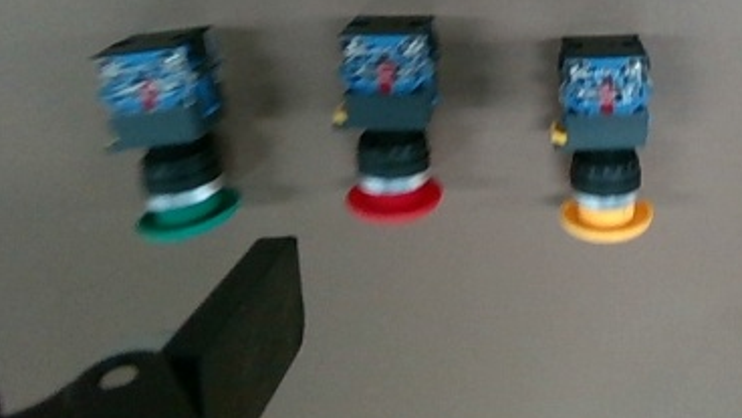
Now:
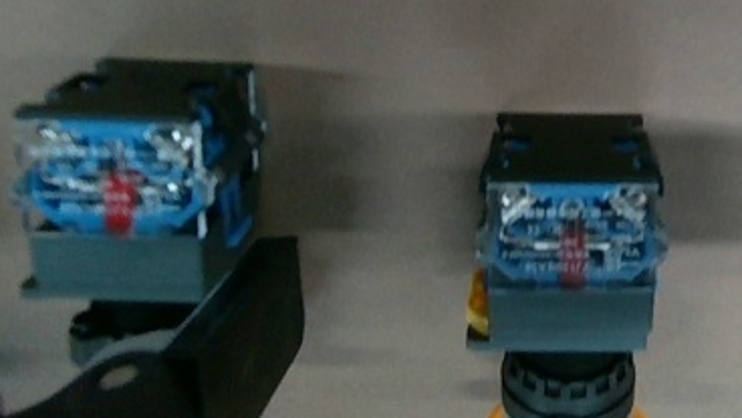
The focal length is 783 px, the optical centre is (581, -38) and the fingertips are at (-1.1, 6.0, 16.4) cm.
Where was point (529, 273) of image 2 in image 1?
[585, 106]
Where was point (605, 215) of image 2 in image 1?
[622, 74]
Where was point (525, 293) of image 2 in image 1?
[583, 117]
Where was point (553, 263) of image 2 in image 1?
[597, 100]
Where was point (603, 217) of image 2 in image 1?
[621, 75]
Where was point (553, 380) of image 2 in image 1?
[598, 165]
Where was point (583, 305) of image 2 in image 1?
[612, 122]
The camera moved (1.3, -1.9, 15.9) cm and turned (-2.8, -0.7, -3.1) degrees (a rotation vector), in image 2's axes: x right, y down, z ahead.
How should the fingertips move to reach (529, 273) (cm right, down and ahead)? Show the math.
Match in image 1: (585, 106)
Lens distortion: small
Corrected for the turn = (585, 106) rotated by (2.8, 0.7, 3.1) degrees = (588, 67)
Disparity in y = 67 - 273 = -206 px
Pixels from centre = 67 - (-38) = 105 px
Depth = (focal length · move down - pixels from centre · move ahead) / disparity = (783 · (-1.9) - 105 · 15.9) / (-206) = (-1487.7 - 1669.5) / (-206) = -3157.2 / (-206) = 15.3 cm
Right of the camera = (x - centre x) · depth / focal length = (529 - 581) · 15.3 / 783 = -1.0 cm
Down from the camera = (y - centre y) · depth / focal length = (273 - (-38)) · 15.3 / 783 = 6.1 cm
From the fingertips = (right, down, depth) - fingertips = (-1.0, 6.1, 15.3) - (-1.1, 6.0, 16.4) = (0.1, 0.1, -1.1) cm
Between the fingers? yes
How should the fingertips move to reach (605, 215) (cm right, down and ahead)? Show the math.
Match in image 1: (622, 74)
Lens distortion: small
Corrected for the turn = (622, 74) rotated by (2.8, 0.7, 3.1) degrees = (626, 38)
Disparity in y = 38 - 215 = -177 px
Pixels from centre = 38 - (-38) = 76 px
Depth = (focal length · move down - pixels from centre · move ahead) / disparity = (783 · (-1.9) - 76 · 15.9) / (-177) = (-1487.7 - 1208.4) / (-177) = -2696.1 / (-177) = 15.2 cm
Right of the camera = (x - centre x) · depth / focal length = (605 - 581) · 15.2 / 783 = 0.5 cm
Down from the camera = (y - centre y) · depth / focal length = (215 - (-38)) · 15.2 / 783 = 4.9 cm
From the fingertips = (right, down, depth) - fingertips = (0.5, 4.9, 15.2) - (-1.1, 6.0, 16.4) = (1.6, -1.1, -1.2) cm
Between the fingers? maybe
